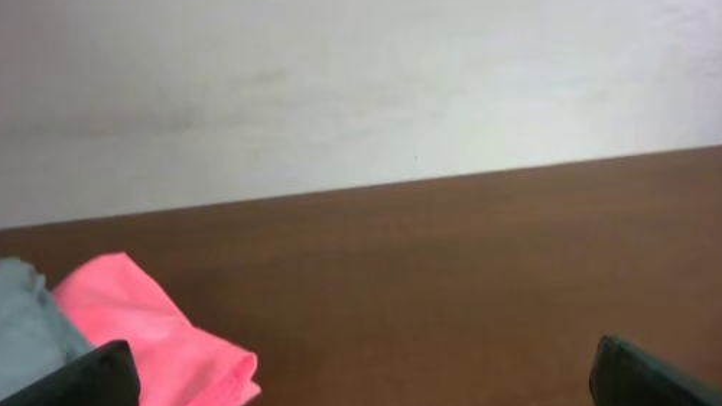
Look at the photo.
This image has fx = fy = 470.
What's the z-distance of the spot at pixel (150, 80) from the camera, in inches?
roughly 22.8in
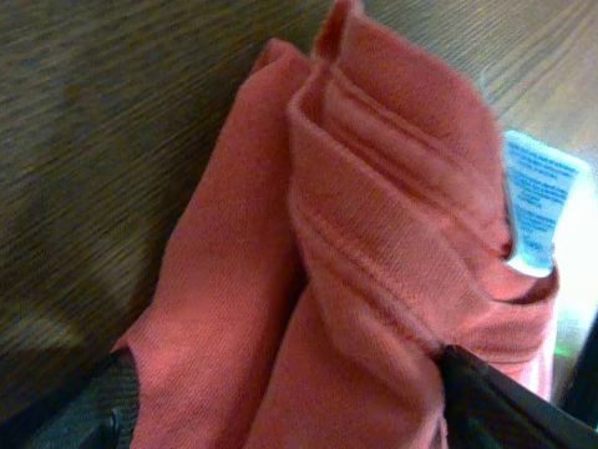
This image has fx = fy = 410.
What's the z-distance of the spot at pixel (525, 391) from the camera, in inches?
roughly 2.8in
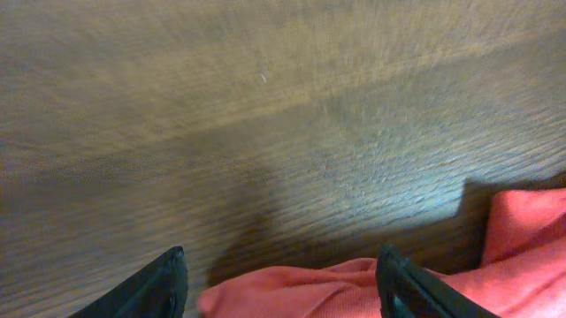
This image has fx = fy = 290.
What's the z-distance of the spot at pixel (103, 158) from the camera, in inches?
roughly 4.5in
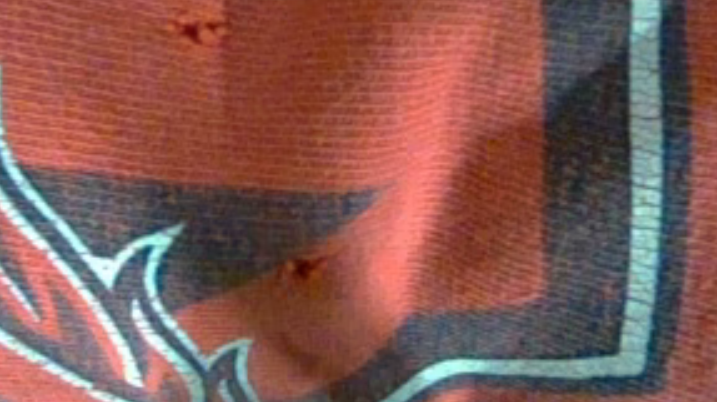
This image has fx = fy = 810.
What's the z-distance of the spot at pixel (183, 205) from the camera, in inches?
roughly 2.8in
